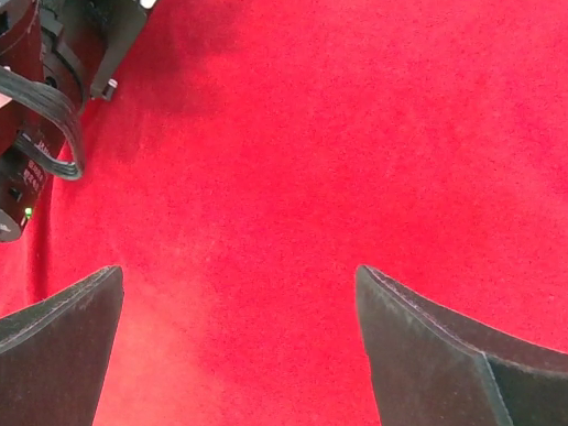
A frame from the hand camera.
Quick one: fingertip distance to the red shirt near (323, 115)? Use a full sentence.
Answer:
The gap from the gripper tips to the red shirt near (323, 115) is around 12.1 cm.
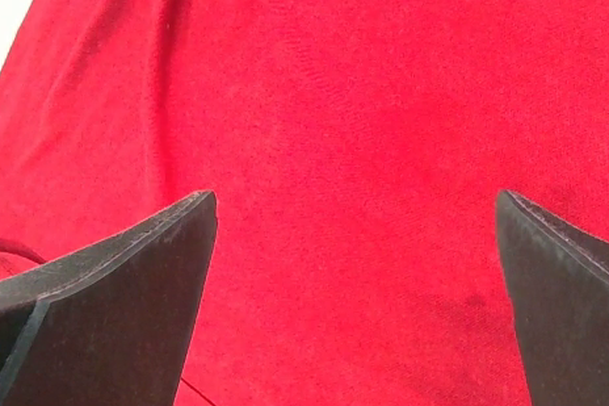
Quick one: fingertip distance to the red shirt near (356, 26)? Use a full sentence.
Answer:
The gap from the gripper tips to the red shirt near (356, 26) is around 13.1 cm.
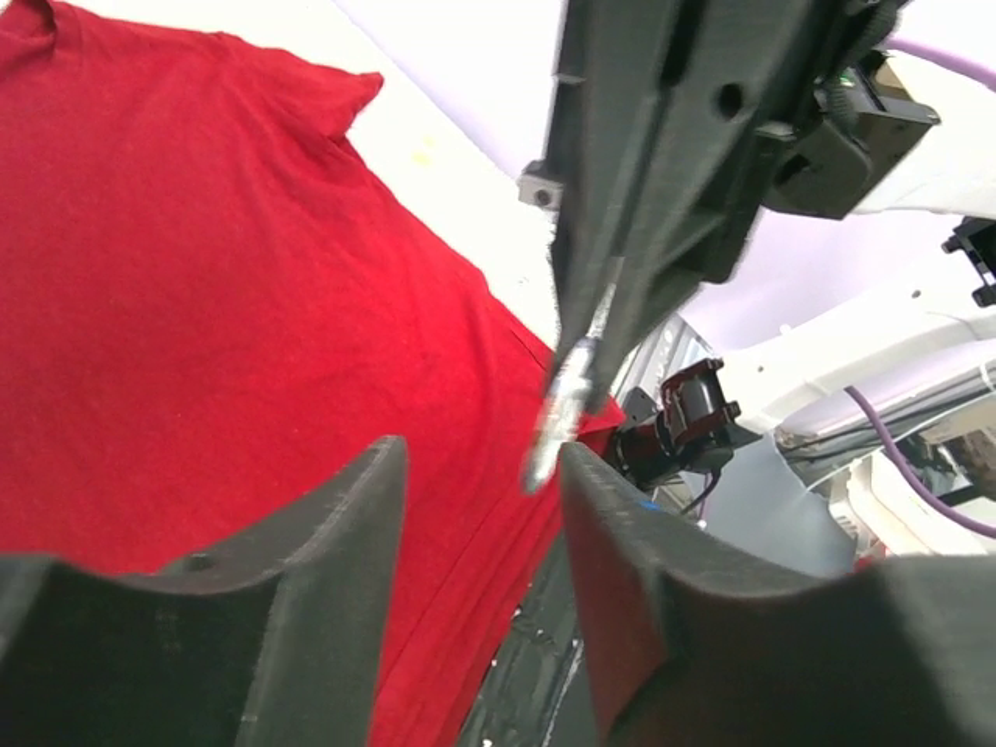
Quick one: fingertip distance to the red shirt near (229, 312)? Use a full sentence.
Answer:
The gap from the gripper tips to the red shirt near (229, 312) is around 37.2 cm.
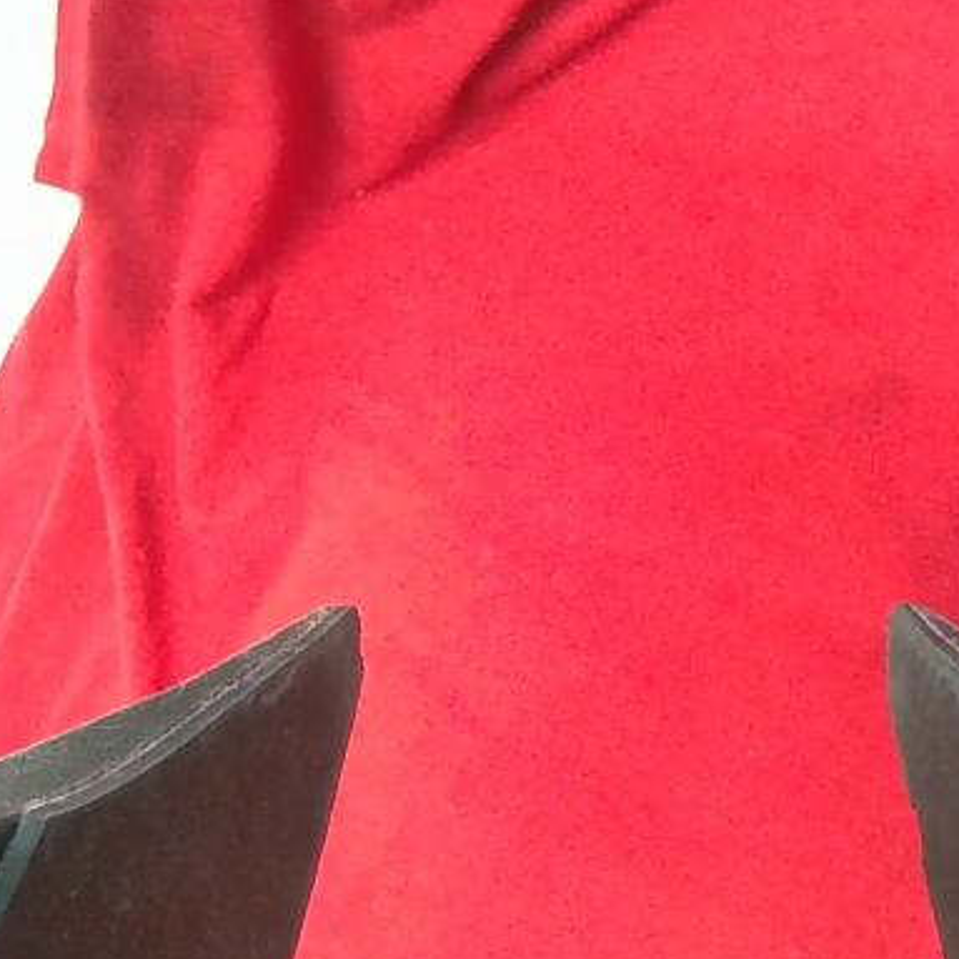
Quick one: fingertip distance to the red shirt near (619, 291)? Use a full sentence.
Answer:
The gap from the gripper tips to the red shirt near (619, 291) is around 11.8 cm.
